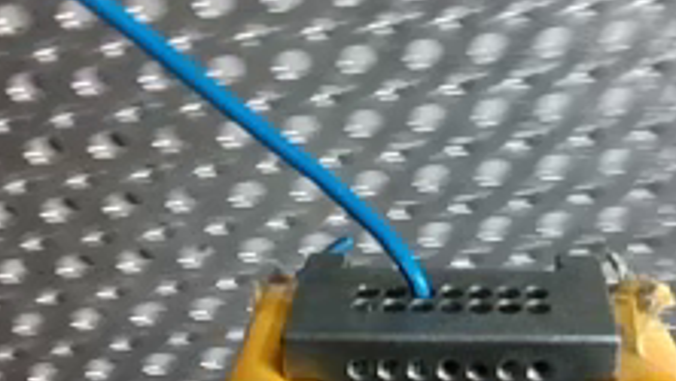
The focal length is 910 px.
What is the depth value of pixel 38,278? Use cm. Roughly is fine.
32 cm or so.
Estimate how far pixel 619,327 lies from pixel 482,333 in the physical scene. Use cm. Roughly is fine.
Looks like 2 cm.
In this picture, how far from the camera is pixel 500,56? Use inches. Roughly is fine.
11 in, roughly.
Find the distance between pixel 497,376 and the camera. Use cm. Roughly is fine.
Depth: 12 cm.
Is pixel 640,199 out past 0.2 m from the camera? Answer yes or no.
Yes
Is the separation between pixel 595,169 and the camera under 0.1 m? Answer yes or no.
No
